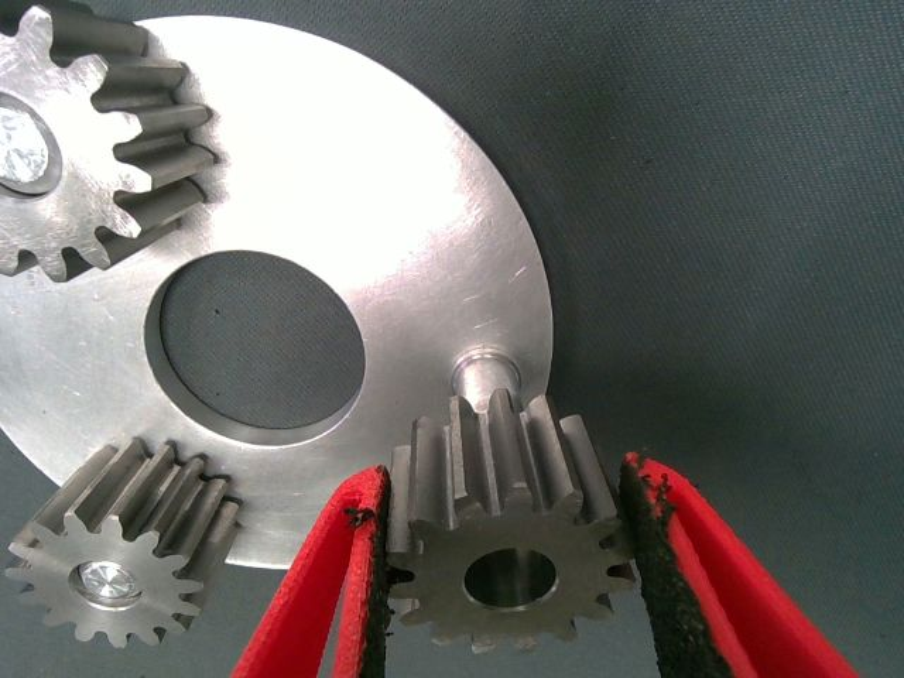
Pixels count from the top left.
The round metal plate seen at 346,177 lies, in relation to the larger gear seen at 510,543, on the left side of it in the image.
To place the smaller gear seen at 123,550 at the round metal plate seen at 346,177, the robot would have to move it horizontally to the right in the image.
Vertical direction of the round metal plate seen at 346,177 from the smaller gear seen at 123,550 in the frame: up
In this shot, the vertical image direction of the larger gear seen at 510,543 with respect to the round metal plate seen at 346,177 is down.
